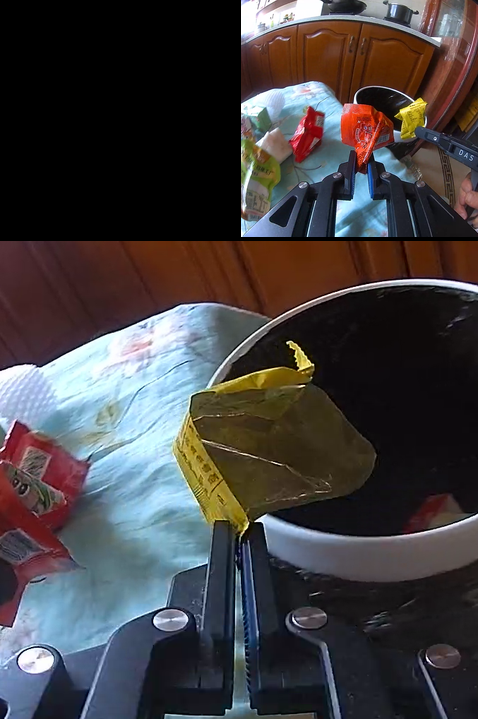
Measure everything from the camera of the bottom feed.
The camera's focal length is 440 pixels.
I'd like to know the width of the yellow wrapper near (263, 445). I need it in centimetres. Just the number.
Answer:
5.3
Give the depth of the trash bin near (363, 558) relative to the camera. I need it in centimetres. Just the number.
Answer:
15.2
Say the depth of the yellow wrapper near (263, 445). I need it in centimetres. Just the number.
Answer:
12.9
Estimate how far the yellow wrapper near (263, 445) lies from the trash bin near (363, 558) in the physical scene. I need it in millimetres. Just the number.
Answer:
64
